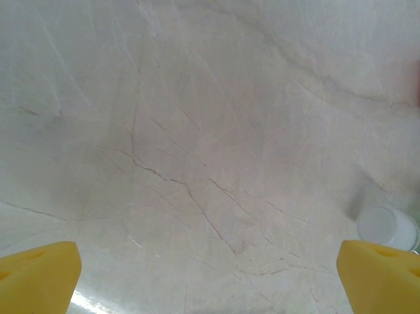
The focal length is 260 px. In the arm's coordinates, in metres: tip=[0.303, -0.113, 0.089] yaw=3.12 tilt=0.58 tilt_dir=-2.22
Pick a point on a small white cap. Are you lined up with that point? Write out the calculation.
Small white cap: at (387, 226)
Going straight down, the gripper lands at: (166, 215)
Error right in the image ≈ 0.139 m
Error up in the image ≈ -0.011 m
Image right, in the arm's axes = (cos(yaw), sin(yaw)) = (cos(3.12), sin(3.12)) = (-1.000, 0.022)
Image up, in the arm's axes = (-sin(yaw), cos(yaw)) = (-0.022, -1.000)
Move = error right · image right + error up · image up = 0.139 · (-1.000, 0.022) + (-0.011) · (-0.022, -1.000) = (-0.139, 0.014) m
Target = tip + move = (0.303, -0.113) + (-0.139, 0.014) = (0.164, -0.099) m
Distance to move = √((-0.139)² + 0.014²) = 0.140 m
Lined up (within 0.02 m)? 0.140 ≥ 0.02, so no
